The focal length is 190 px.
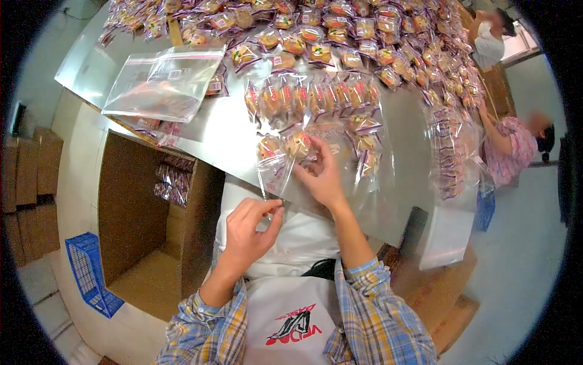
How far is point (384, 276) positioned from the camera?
30.7 centimetres

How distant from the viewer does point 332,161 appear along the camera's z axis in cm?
35.3

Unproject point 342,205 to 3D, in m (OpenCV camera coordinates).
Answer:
(0.105, 0.047, 0.345)

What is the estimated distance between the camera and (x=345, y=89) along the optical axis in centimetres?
37.5

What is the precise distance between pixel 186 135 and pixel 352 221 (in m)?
0.408

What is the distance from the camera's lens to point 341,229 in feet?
1.154

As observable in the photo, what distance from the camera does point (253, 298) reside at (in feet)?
1.115

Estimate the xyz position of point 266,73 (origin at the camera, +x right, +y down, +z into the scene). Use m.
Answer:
(-0.054, -0.272, 0.417)

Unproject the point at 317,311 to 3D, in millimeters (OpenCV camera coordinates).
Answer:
(49, 216, 253)

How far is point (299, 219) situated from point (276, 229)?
0.183 m

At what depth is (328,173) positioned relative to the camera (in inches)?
13.84

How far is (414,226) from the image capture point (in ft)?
1.603

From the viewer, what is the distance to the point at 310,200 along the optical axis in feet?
1.381

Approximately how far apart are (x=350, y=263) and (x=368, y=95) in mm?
389

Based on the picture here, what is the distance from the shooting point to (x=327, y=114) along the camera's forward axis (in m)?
0.428

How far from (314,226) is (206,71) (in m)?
0.455
